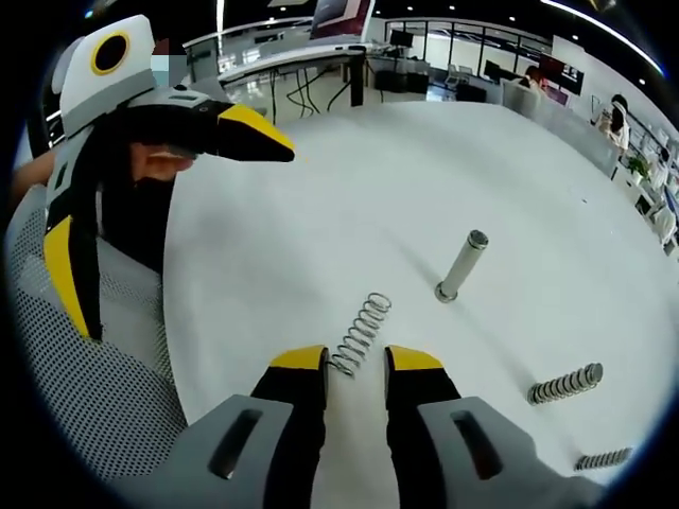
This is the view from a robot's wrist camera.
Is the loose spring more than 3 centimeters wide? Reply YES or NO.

NO.

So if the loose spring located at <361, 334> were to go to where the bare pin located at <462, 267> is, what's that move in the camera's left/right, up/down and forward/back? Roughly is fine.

Right 6 centimeters; up 4 centimeters; back 1 centimeter.

